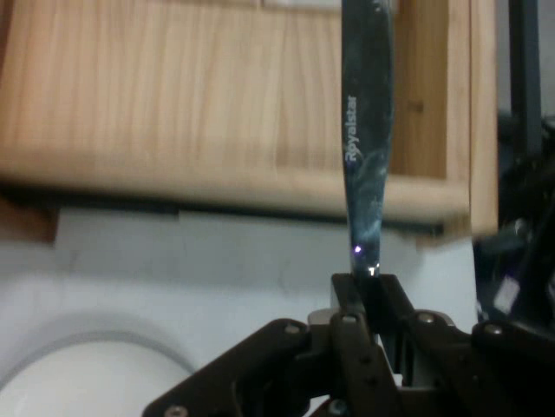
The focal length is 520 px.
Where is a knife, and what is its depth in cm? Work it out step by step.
Pixel: (364, 155)
Edges: (342, 138), (391, 138)
Span in the image = 391 - 342 = 49 px
True span ≈ 1.5 cm
Depth = focal length · true span / span in the image = 520 · 1.5 / 49 = 15.9 cm
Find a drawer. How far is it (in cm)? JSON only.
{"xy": [173, 96], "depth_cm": 42.5}
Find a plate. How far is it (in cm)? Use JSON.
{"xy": [70, 373], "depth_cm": 38.3}
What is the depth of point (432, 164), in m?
0.355
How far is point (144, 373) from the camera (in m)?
0.388
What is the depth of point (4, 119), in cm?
41.7
